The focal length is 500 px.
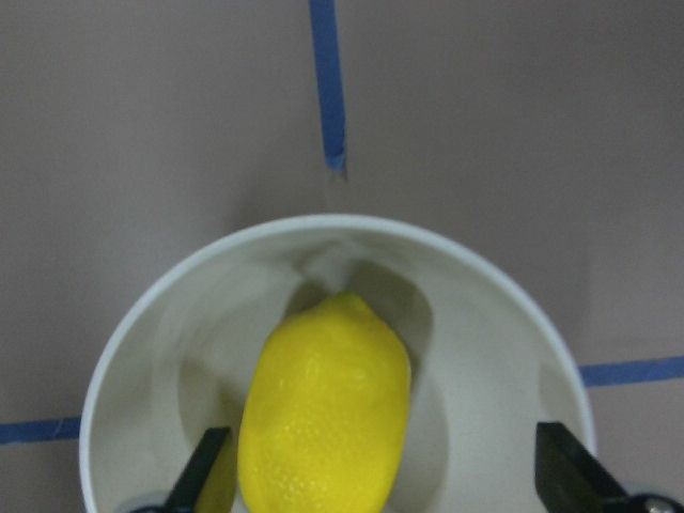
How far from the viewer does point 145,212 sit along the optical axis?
0.21 meters

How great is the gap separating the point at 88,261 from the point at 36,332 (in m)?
0.04

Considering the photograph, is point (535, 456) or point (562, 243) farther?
point (562, 243)

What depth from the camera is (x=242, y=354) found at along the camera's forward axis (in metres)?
0.22

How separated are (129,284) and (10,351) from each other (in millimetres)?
65

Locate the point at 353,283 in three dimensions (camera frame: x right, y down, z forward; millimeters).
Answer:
(4, 11, 209)

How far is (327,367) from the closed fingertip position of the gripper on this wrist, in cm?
2.9

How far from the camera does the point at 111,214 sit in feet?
0.69

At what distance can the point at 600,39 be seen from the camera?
0.628 feet

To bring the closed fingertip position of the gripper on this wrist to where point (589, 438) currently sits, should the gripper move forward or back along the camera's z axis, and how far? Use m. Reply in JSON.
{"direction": "back", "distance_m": 0.019}

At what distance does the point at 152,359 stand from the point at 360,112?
122 millimetres

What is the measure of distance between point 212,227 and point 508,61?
137 mm

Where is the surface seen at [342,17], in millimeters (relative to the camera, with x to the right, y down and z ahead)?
(-1, -93, 194)

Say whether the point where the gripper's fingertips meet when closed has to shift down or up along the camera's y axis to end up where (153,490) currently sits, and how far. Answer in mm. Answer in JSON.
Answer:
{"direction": "down", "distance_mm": 26}

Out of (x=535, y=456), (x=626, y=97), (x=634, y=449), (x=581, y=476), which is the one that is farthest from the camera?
(x=634, y=449)

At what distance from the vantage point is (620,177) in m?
0.20

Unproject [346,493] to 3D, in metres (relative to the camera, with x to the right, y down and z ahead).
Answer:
(0.001, 0.073, 0.152)

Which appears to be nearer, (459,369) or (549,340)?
(549,340)

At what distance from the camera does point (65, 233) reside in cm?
21.2

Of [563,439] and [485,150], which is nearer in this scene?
[563,439]

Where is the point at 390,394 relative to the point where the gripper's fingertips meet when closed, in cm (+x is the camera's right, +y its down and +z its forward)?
(0.3, -1.2, 0.3)

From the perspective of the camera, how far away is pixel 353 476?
15.3 centimetres

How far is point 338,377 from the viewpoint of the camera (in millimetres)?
156

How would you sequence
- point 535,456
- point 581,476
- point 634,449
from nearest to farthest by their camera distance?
point 581,476
point 535,456
point 634,449

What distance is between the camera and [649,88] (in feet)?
0.64

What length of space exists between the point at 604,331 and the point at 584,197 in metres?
0.06

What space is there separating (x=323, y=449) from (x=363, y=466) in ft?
0.05
